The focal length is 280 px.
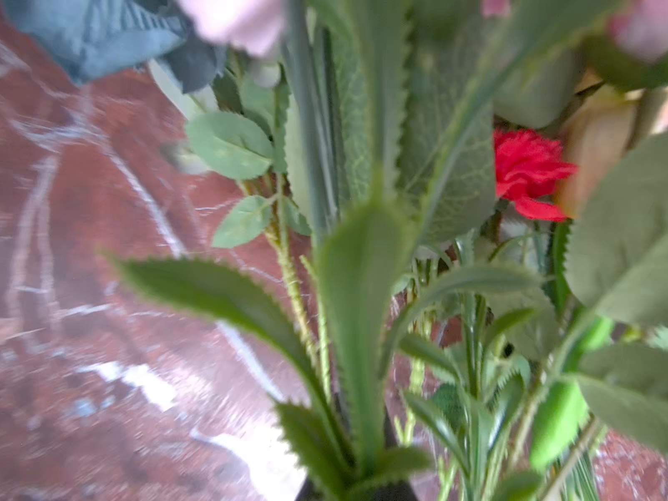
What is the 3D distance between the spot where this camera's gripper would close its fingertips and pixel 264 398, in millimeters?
100

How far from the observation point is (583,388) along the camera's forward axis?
0.091m

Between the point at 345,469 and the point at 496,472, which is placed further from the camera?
the point at 496,472

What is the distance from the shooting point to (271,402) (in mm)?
175

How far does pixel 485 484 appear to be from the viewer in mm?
128

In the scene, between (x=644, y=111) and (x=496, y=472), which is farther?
(x=496, y=472)

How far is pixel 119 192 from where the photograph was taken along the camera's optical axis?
17.5 cm

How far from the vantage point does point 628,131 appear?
0.310 ft

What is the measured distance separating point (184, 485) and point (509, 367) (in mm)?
194

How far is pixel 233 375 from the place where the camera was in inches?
6.90

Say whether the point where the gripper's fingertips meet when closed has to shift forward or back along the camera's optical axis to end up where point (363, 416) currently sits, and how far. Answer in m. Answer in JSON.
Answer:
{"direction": "back", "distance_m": 0.032}

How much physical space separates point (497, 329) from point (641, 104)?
3.75 inches

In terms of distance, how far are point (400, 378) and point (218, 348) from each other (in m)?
0.113

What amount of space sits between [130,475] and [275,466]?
82 millimetres

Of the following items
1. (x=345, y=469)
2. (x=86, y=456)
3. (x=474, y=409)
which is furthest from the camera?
(x=86, y=456)

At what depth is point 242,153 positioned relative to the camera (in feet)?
0.476

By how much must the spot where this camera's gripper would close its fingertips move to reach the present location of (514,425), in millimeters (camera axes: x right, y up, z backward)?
(79, -29, -33)

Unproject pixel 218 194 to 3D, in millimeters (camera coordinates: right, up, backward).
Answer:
(-68, 32, -176)

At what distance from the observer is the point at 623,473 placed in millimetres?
178

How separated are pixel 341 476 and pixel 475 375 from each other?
9.1 cm

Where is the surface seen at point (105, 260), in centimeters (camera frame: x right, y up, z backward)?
(-13.1, -0.5, -17.5)

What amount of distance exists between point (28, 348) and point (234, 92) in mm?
177

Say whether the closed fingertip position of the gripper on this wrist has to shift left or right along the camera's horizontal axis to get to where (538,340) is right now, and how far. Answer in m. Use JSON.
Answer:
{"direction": "right", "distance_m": 0.078}

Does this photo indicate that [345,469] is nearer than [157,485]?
Yes

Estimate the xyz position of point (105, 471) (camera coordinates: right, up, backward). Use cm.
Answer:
(-13.0, -11.9, -17.4)

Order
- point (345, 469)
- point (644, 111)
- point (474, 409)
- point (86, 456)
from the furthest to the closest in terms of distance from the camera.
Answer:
1. point (86, 456)
2. point (474, 409)
3. point (644, 111)
4. point (345, 469)

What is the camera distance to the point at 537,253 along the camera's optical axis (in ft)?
0.397
